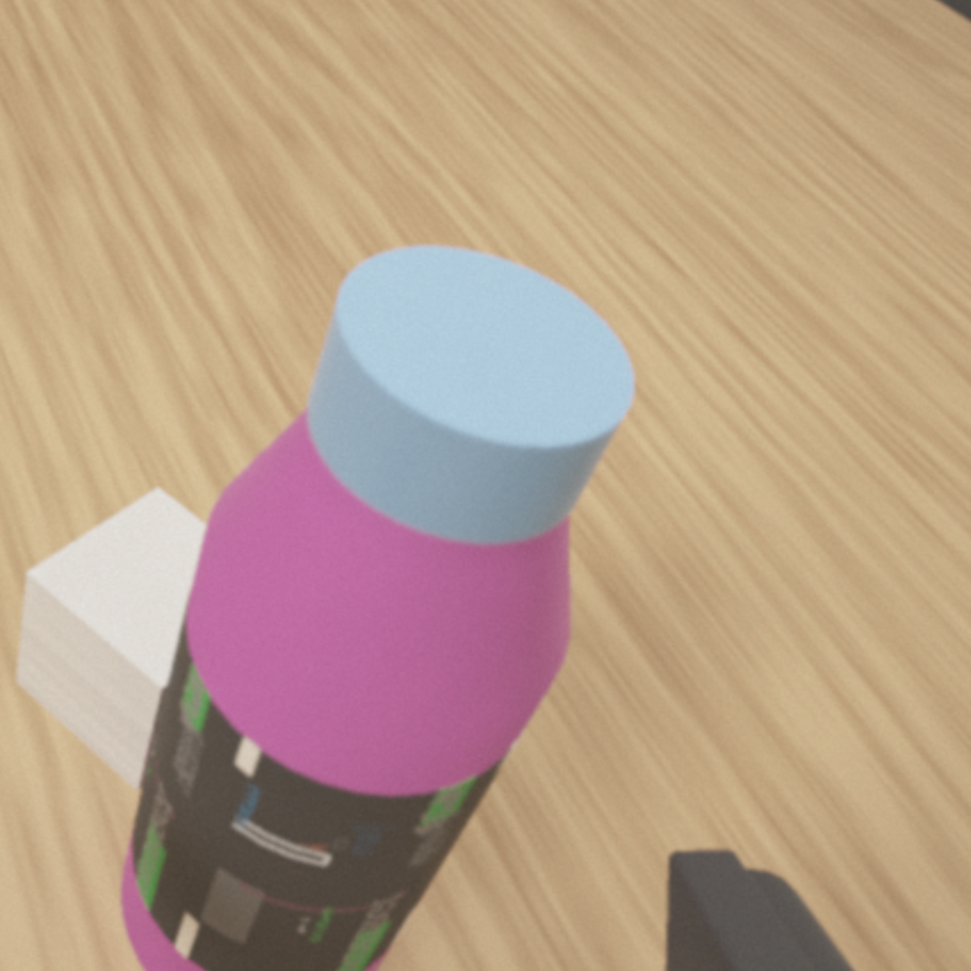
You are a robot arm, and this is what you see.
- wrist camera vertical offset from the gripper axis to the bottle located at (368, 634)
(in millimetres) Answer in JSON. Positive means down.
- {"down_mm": -32}
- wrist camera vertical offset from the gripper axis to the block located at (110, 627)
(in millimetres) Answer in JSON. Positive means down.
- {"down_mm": -14}
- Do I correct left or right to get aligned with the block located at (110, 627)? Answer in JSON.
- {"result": "left"}
